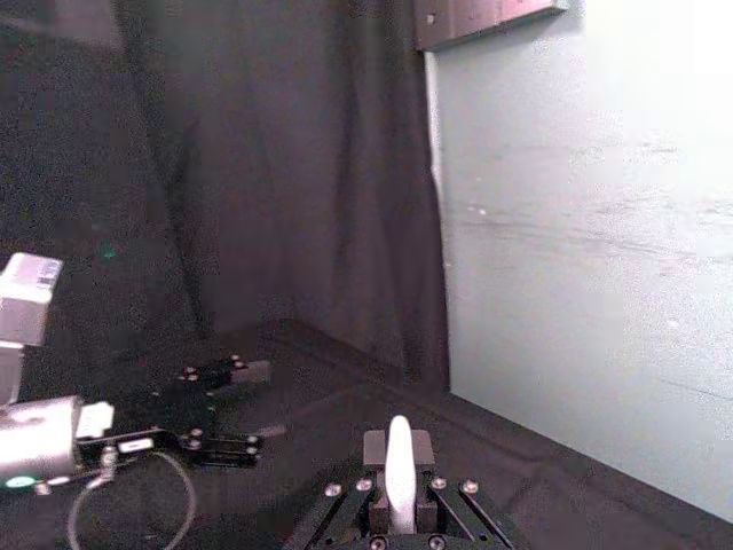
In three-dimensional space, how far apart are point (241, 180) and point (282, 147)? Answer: around 9 cm
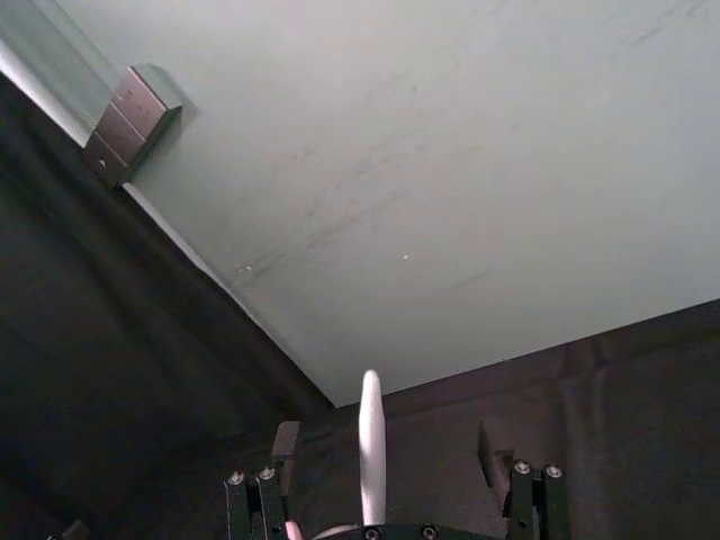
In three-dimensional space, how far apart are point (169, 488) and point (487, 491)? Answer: around 61 cm
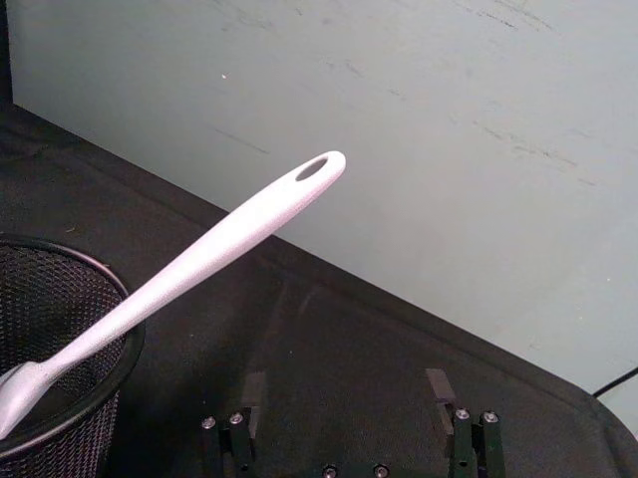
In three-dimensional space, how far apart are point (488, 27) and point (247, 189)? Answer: around 46 cm
